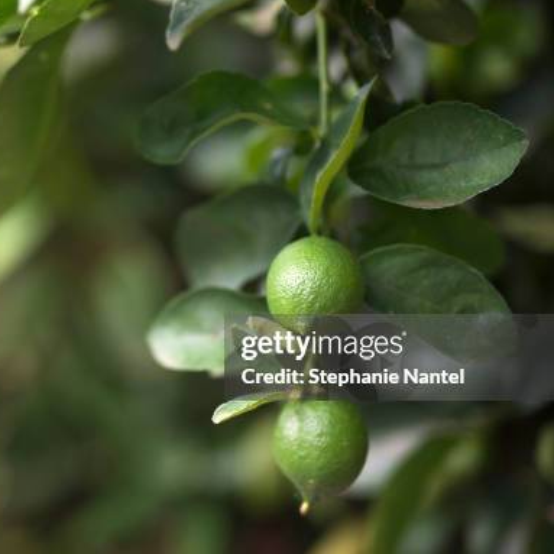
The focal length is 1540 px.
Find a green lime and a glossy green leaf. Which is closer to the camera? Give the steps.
Green lime: at (320, 446), depth ~ 58.6 cm
Glossy green leaf: at (22, 125), depth ~ 71.2 cm
Compare the depths: 58.6 < 71.2
Closer: green lime
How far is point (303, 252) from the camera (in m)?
0.59
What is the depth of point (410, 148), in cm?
61.8
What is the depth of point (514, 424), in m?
0.89
